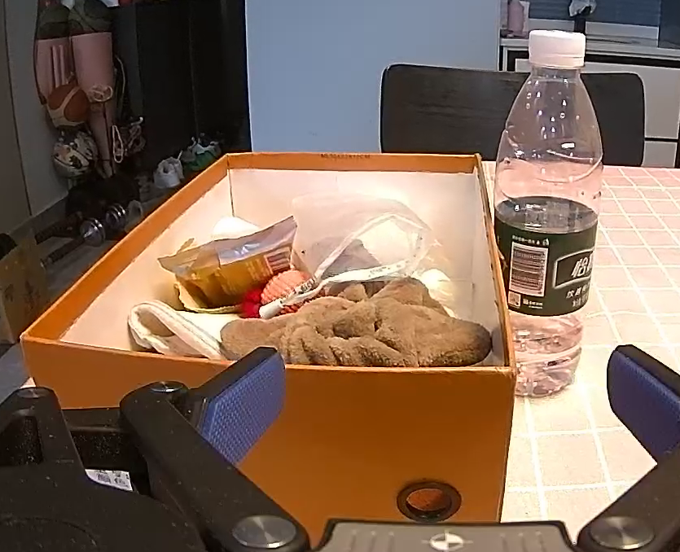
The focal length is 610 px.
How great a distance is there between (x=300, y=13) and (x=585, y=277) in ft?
6.281

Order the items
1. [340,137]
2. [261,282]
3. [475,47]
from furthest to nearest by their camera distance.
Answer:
1. [340,137]
2. [475,47]
3. [261,282]

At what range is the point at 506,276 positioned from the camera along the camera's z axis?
344 millimetres

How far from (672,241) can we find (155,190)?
2877 mm

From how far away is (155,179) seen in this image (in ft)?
10.145

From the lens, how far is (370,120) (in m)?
2.125

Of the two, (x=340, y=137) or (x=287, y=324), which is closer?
(x=287, y=324)

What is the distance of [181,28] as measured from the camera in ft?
10.455

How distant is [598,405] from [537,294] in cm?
9.1

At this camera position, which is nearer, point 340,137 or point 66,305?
point 66,305

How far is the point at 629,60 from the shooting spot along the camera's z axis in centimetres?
189.3

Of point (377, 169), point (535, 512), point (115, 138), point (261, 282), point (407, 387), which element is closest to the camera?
point (407, 387)

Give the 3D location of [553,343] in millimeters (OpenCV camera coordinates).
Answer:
(128, 43, 352)

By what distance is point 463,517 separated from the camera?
243 mm

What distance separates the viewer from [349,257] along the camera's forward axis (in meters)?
0.368

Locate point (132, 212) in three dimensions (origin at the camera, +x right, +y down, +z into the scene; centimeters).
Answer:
(-97.6, -27.4, 270.9)

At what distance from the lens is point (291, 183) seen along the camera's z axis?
1.603 feet

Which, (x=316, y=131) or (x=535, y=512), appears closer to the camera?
(x=535, y=512)

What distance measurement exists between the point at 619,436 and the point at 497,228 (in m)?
0.146

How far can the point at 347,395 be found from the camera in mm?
217

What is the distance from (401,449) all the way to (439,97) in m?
0.733

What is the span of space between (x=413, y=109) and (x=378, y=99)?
126.9cm

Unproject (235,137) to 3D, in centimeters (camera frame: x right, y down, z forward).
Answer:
(-68.4, -87.0, 379.3)
